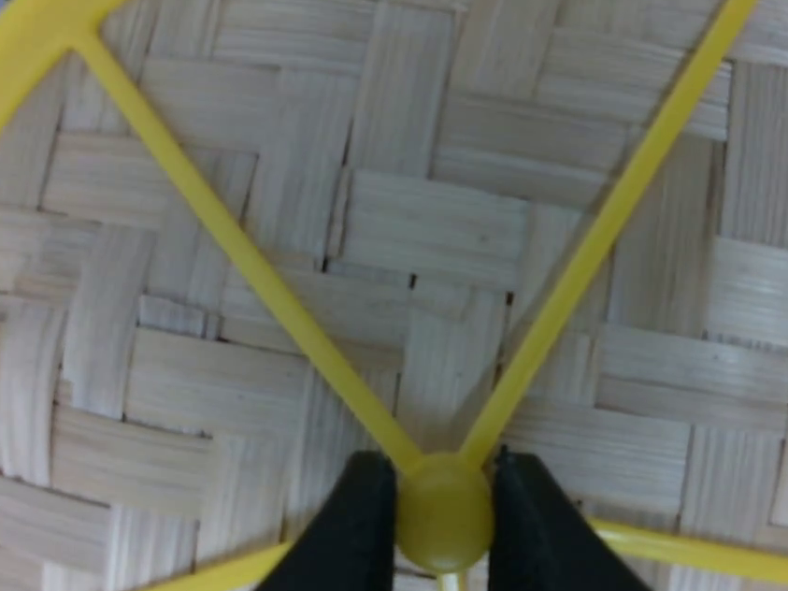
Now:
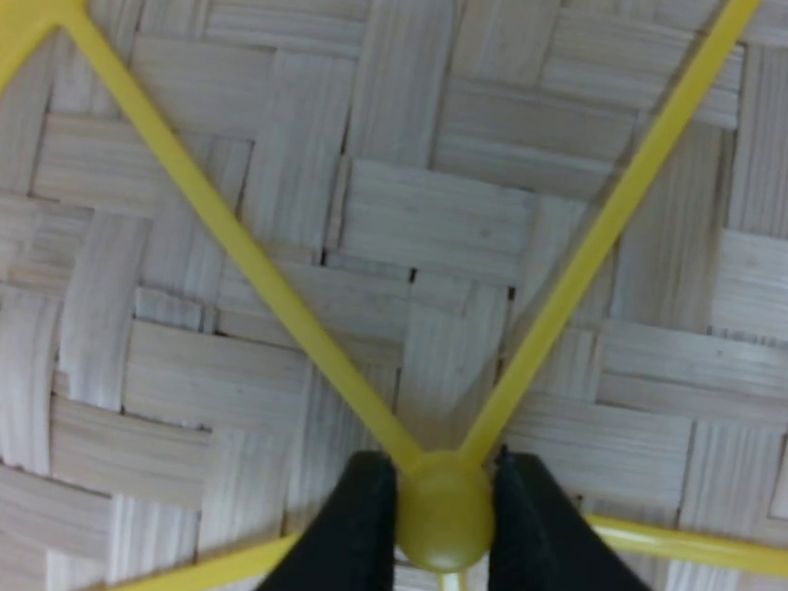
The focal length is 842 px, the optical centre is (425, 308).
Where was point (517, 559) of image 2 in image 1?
on the gripper
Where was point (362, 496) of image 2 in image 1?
on the gripper
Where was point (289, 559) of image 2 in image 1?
on the gripper
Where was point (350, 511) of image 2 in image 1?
on the gripper
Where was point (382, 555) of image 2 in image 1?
on the gripper
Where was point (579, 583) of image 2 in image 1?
on the gripper
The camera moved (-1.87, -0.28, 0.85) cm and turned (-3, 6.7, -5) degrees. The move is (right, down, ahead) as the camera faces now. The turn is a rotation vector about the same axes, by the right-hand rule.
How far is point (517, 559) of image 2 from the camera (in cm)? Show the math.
Same point in image 1: it moves with the camera, so can't triangulate
Depth ≈ 9.5 cm
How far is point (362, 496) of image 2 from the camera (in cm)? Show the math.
Same point in image 1: it moves with the camera, so can't triangulate
Depth ≈ 10.0 cm
